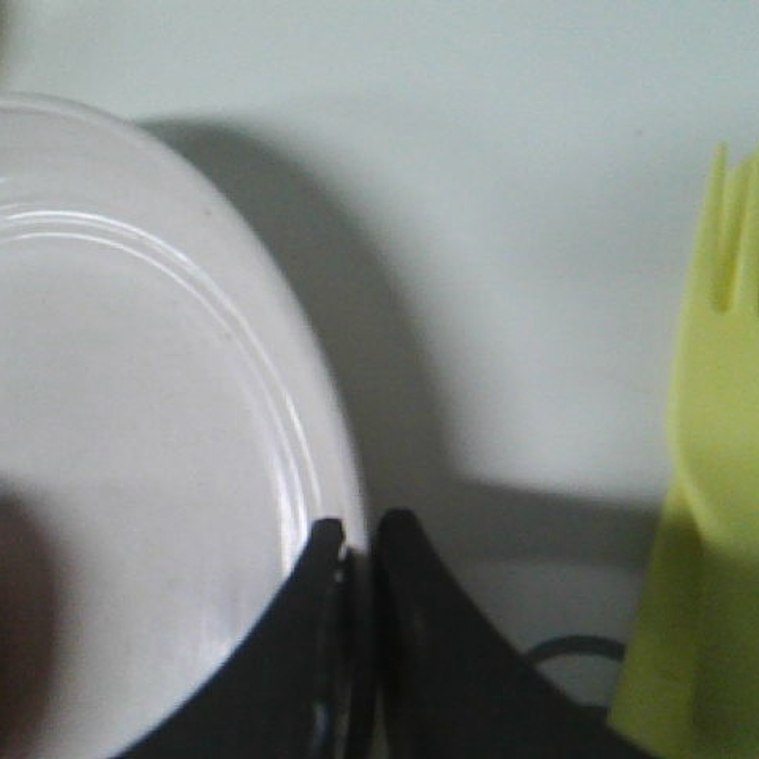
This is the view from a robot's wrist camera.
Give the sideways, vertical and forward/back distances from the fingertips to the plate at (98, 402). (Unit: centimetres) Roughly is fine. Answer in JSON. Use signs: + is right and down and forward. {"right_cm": -6, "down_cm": -1, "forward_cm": 5}
